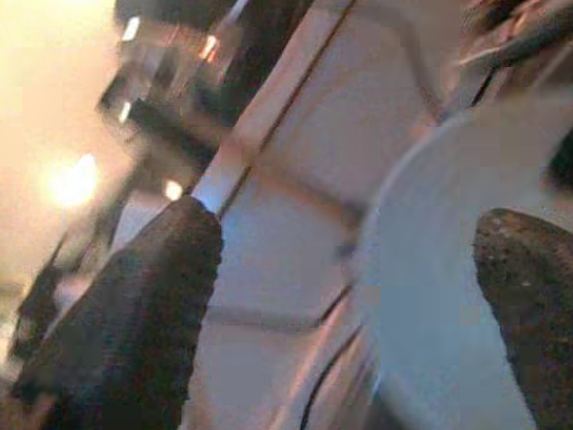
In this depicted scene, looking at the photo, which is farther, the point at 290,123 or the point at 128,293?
the point at 290,123

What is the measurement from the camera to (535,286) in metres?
0.081

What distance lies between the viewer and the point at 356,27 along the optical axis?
23.80 inches

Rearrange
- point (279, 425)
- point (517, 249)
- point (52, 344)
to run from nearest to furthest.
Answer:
1. point (52, 344)
2. point (517, 249)
3. point (279, 425)

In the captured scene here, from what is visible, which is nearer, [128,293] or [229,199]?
[128,293]

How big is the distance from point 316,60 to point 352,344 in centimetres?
32.9

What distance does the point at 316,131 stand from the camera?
591 millimetres

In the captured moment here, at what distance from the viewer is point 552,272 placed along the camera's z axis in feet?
0.249

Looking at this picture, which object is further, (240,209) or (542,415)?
(240,209)

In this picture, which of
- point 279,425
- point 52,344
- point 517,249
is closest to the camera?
point 52,344

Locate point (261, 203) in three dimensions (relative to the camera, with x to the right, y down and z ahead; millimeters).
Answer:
(-28, -13, 567)

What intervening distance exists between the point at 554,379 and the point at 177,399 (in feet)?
0.190

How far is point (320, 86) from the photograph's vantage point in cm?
59.6

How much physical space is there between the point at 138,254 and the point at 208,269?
2.0 centimetres

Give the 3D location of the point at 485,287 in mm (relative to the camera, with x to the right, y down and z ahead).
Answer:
(40, 15, 99)

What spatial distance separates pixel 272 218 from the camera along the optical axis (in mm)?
567

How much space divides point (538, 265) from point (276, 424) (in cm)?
51.5

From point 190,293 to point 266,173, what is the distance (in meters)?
0.485

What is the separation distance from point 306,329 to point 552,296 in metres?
0.499

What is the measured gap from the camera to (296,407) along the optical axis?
54.7 cm

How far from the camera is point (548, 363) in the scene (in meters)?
0.078

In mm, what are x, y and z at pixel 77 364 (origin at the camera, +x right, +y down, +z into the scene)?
(-26, 18, 63)

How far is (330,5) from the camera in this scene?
0.592m
